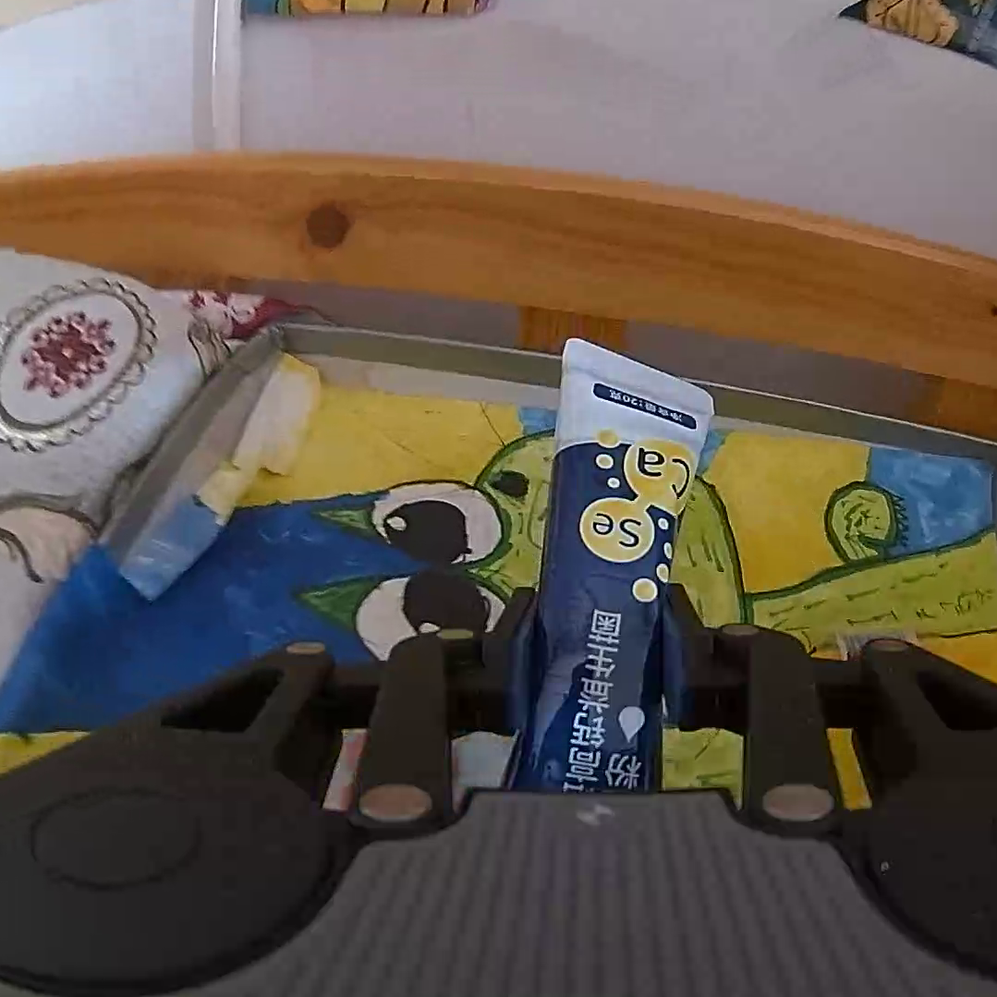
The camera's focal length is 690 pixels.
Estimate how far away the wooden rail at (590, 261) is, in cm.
28.0
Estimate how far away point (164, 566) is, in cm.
20.2
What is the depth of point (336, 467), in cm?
26.8
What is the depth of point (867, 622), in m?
0.243
